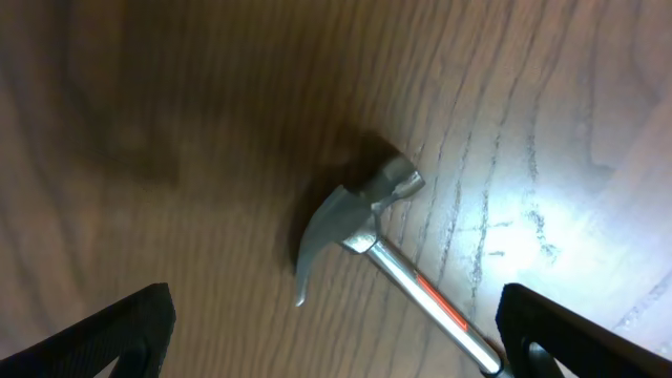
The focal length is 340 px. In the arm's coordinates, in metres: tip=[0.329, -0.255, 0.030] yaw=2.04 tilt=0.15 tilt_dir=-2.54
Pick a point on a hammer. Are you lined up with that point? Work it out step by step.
Hammer: pixel (343, 224)
Going straight down, the gripper lands at: (335, 245)
Gap right in the image ≈ 0.003 m
Gap up in the image ≈ 0.014 m
Image right, in the arm's axes = (cos(yaw), sin(yaw)) = (cos(2.04), sin(2.04)) = (-0.452, 0.892)
Image up, in the arm's axes = (-sin(yaw), cos(yaw)) = (-0.892, -0.452)
Move = gap right × image right + gap up × image up = 0.003 × (-0.452, 0.892) + 0.014 × (-0.892, -0.452) = (-0.014, -0.004) m
Target = tip + move = (0.329, -0.255) + (-0.014, -0.004) = (0.315, -0.259) m
Length of the move = √((-0.014)² + (-0.004)²) = 0.015 m
Lined up (within 0.02 m)? 0.015 < 0.02, so yes
